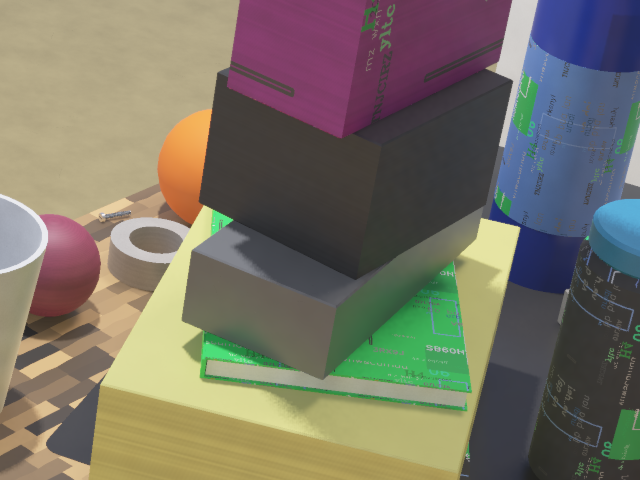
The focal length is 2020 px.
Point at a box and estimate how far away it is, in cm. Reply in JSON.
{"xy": [356, 174], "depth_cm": 90.9}
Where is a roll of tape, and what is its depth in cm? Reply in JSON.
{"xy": [144, 250], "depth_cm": 120.3}
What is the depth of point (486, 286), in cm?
105.1
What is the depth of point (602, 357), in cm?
100.1
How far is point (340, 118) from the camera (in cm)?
89.0
